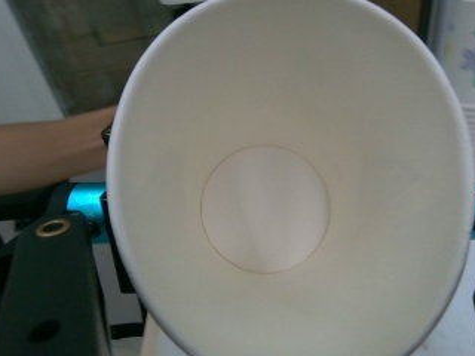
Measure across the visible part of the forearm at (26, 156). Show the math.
Physical span ≈ 7.7 cm
Edge pixels: (22, 124), (30, 188)
Span in pixels = √((30 − 22)² + (188 − 124)²) = 64 px
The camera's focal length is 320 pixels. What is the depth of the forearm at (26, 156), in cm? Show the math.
Distance from the camera = focal length × physical span / span in pixels = 320 × 7.7 / 64 = 38.5 cm
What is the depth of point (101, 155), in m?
0.379
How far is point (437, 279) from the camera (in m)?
0.068
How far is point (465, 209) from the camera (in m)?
0.071
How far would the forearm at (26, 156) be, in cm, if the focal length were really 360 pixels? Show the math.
Distance from the camera = focal length × physical span / span in pixels = 360 × 7.7 / 64 = 43.3 cm
